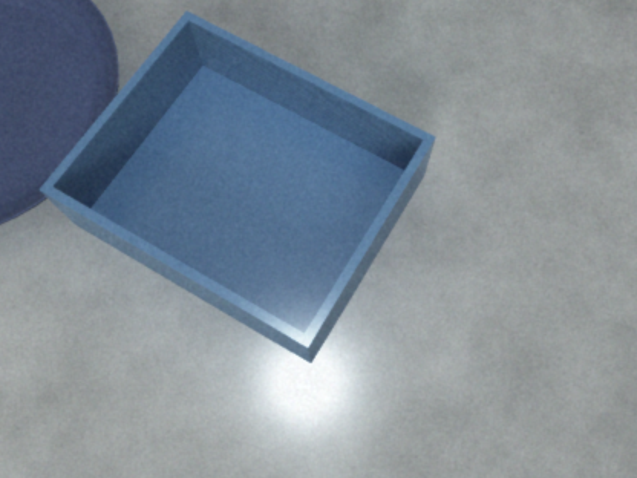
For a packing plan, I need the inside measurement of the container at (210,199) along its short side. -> 147 millimetres
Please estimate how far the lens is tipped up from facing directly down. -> 21°
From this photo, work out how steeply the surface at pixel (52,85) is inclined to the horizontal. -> 0°
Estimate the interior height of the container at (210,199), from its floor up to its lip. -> 50 millimetres
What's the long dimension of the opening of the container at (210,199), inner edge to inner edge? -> 183 millimetres
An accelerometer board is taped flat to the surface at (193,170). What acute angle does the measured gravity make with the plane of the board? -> 90°
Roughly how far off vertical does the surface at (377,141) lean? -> 0°
